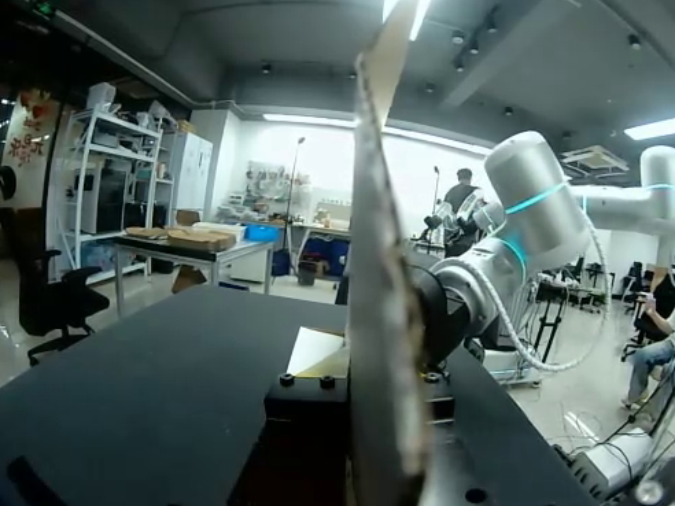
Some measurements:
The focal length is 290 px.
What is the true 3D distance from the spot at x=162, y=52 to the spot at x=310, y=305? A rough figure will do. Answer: 3.4 m
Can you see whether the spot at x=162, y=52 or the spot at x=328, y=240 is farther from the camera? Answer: the spot at x=328, y=240
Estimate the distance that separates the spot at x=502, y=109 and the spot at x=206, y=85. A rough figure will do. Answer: 4.8 m
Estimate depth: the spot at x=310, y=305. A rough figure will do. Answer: 0.7 m
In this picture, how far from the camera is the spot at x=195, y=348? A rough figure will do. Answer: 0.4 m
